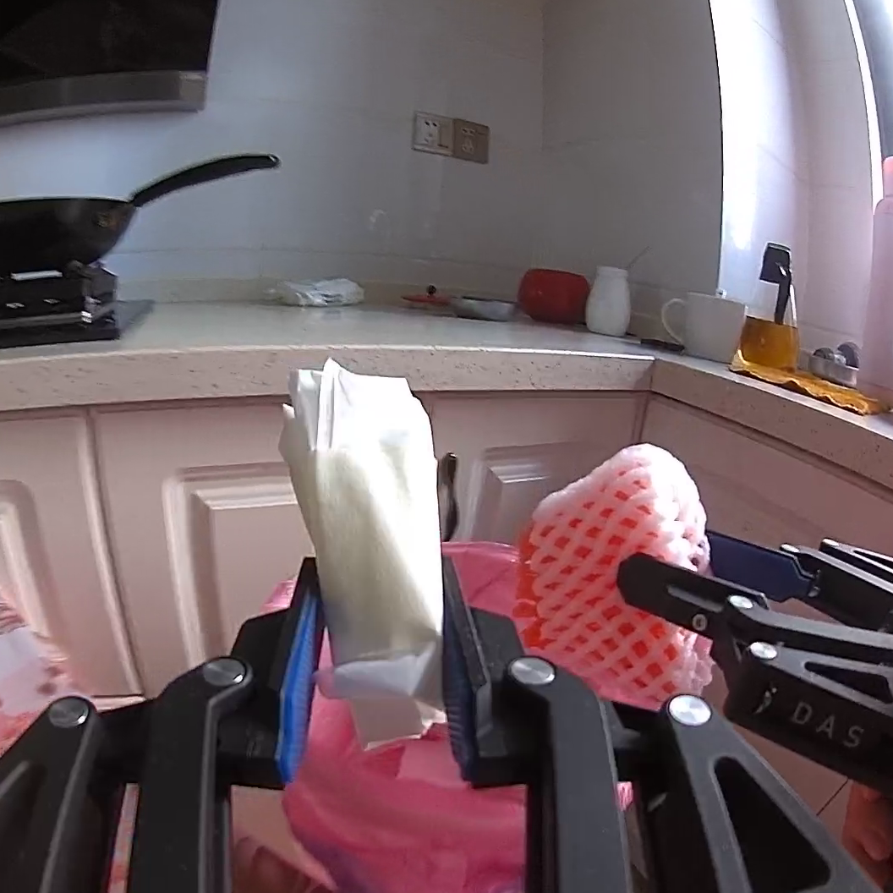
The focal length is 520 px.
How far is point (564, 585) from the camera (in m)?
0.183
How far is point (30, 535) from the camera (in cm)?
38.9
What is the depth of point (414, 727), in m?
0.115
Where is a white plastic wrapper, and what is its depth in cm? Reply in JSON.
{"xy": [355, 445], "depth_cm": 11.8}
